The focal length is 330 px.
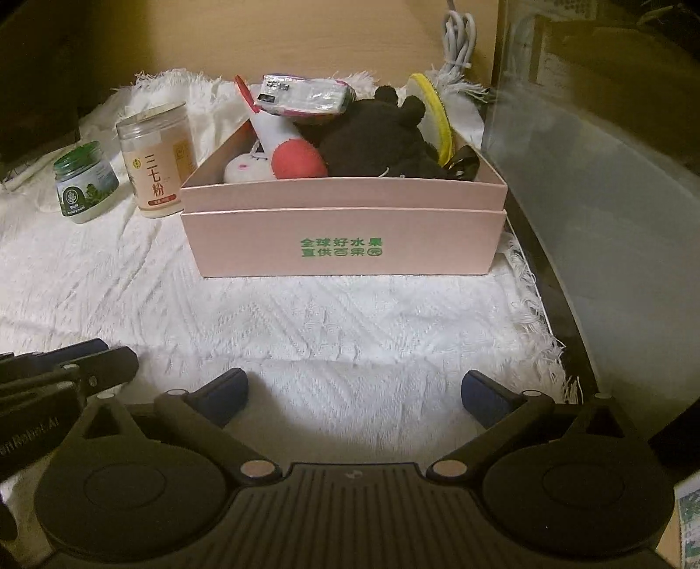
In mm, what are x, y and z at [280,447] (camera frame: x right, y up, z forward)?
(-32, -64, 128)

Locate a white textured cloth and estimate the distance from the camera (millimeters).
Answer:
(174, 306), 186 millimeters

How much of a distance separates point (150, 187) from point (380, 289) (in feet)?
0.747

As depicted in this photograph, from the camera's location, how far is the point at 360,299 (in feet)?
0.631

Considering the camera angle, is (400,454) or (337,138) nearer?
(400,454)

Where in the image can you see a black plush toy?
(376, 140)

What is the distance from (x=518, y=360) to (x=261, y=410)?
0.431ft

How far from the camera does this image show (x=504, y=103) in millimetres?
272

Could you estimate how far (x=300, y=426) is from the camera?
13.6 cm

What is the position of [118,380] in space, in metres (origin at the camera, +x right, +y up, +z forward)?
(-0.117, -0.040, 0.128)

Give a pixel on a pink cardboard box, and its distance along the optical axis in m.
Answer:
(345,238), 0.191 m

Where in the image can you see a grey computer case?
(590,174)

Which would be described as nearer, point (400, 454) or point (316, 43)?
point (400, 454)

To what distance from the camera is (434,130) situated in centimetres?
24.4

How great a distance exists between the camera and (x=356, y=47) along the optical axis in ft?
1.101

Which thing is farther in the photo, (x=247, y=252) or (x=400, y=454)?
(x=247, y=252)

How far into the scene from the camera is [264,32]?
324 mm

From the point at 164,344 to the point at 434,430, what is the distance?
0.152 metres

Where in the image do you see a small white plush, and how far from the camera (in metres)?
(245,168), 0.215 metres

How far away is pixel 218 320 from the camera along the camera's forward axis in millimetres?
179

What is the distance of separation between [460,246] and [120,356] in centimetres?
20.4

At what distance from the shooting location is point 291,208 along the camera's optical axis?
178 mm
